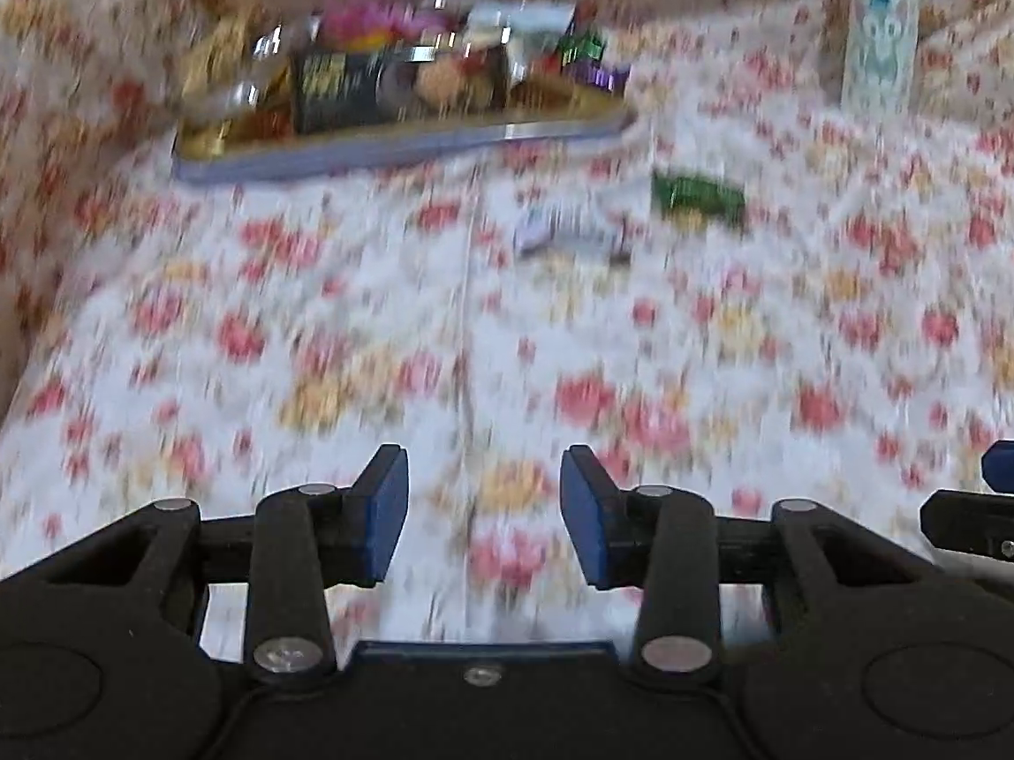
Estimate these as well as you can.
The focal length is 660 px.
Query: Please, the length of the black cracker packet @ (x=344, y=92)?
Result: approx. 5.4 inches
